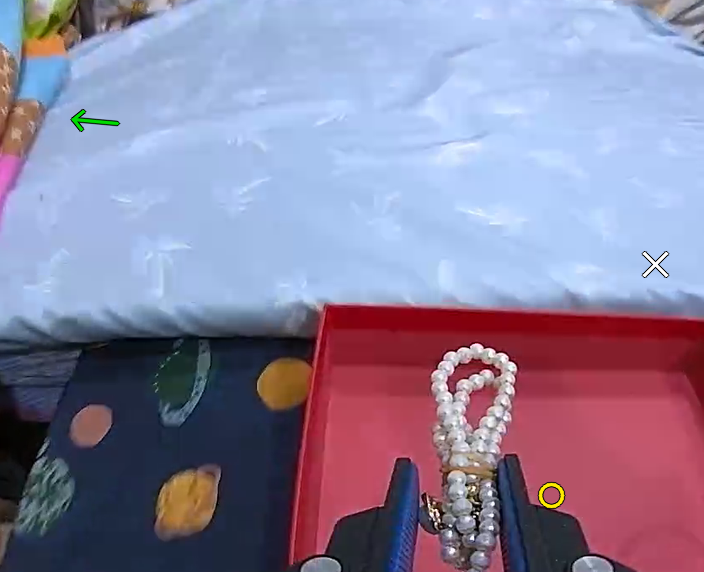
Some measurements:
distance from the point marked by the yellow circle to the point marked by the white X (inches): 7.3
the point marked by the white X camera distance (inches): 12.3
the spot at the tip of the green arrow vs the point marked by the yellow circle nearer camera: point marked by the yellow circle
